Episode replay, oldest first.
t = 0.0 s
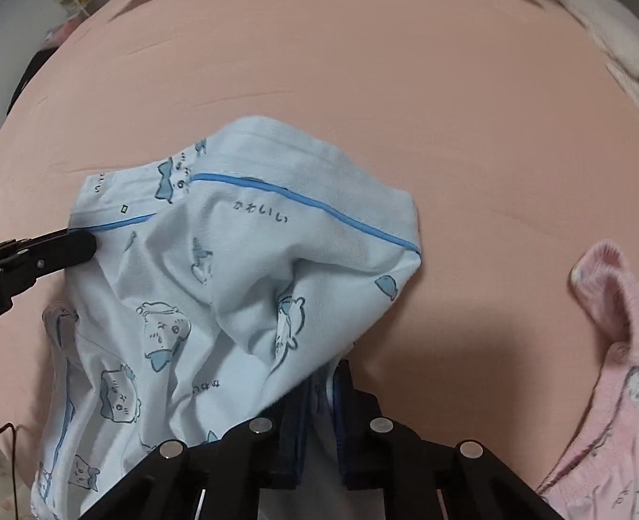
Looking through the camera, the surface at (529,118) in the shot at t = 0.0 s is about 0.200 meters away.
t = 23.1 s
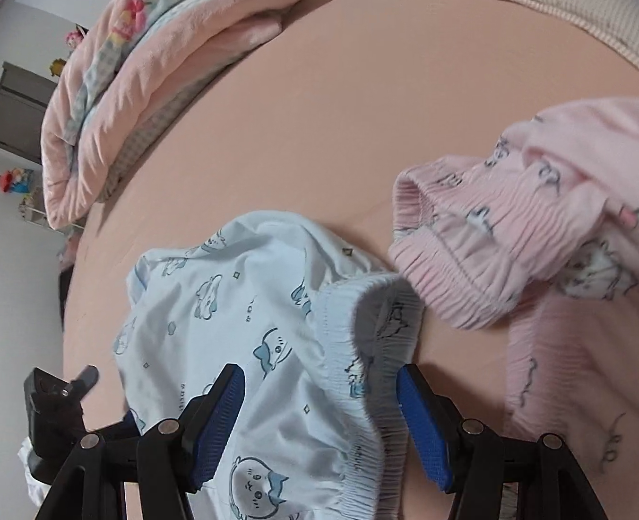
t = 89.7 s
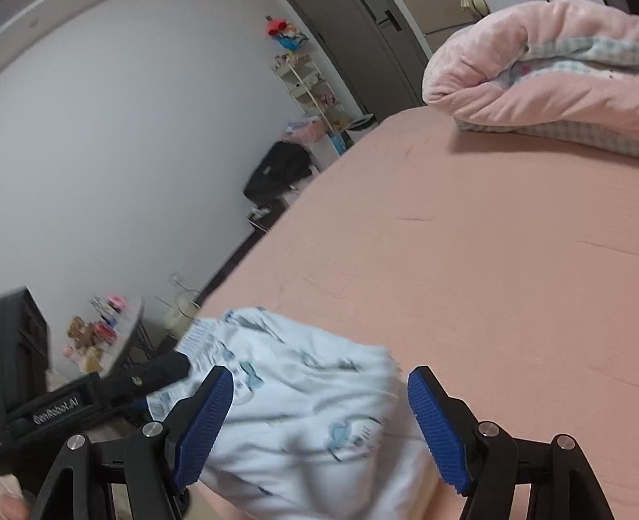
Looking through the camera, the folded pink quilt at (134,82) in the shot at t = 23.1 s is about 0.442 meters away.
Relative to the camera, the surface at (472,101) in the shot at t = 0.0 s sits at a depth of 0.210 meters.
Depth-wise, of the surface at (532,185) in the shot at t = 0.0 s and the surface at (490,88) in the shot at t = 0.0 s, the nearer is the surface at (532,185) in the shot at t = 0.0 s.
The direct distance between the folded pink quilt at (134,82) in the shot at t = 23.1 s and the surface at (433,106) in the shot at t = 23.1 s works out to 0.604 meters.
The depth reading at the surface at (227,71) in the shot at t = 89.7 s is 1.986 meters.
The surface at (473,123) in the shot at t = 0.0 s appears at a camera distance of 0.203 meters.
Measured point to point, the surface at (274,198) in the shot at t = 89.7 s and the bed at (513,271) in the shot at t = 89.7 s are 1.940 meters apart.
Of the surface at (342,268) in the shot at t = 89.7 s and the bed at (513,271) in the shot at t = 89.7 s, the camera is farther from the surface at (342,268) in the shot at t = 89.7 s.
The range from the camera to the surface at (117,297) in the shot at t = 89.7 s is 1.558 meters.
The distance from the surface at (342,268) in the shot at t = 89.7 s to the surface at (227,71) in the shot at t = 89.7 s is 2.283 meters.
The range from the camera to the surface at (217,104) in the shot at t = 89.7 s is 1.990 meters.
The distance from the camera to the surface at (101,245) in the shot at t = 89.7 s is 1.599 meters.
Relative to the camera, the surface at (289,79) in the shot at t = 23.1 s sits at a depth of 0.315 meters.
